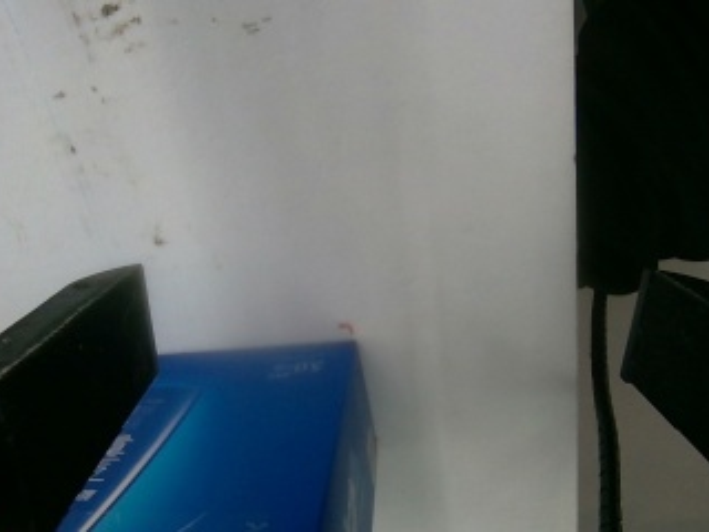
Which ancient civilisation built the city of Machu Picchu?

The Inca civilisation built Machu Picchu.

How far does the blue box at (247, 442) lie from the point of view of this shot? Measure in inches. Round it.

10 in

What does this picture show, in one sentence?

It shows a close view between two black gripper jaws of a blue box on a smudged white surface, with a dark object and a black cord off to the right.

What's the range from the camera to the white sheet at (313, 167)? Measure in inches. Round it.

11 in

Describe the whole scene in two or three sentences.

A shiny blue box with pale printing sits at the bottom of the view against a white surface marked with dark specks and smudges. Two black gripper jaws reach in from the left and right edges. On the right, beyond the edge of the white surface, there is a dark object with a black cord below it.

